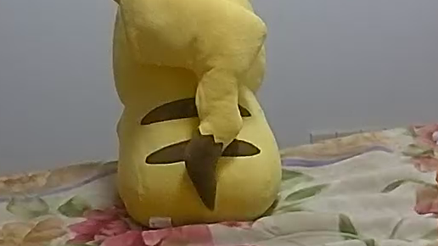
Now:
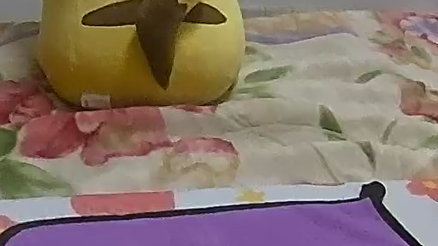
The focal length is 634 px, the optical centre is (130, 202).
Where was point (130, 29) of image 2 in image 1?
[181, 165]
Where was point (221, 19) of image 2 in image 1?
[256, 151]
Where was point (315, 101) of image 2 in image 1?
[336, 210]
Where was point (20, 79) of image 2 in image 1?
[105, 208]
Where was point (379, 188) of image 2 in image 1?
out of view
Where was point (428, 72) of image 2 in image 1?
out of view
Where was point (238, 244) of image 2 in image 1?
out of view
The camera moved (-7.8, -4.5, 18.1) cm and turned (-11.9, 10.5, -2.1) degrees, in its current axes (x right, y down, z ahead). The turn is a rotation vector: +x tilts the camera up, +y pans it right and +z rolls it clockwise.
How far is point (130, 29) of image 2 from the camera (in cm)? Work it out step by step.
In image 1: (181, 165)
Lens distortion: too large to triangulate
Depth ≈ 62.2 cm
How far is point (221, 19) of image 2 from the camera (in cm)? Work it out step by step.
In image 1: (256, 151)
Lens distortion: too large to triangulate
Depth ≈ 66.9 cm
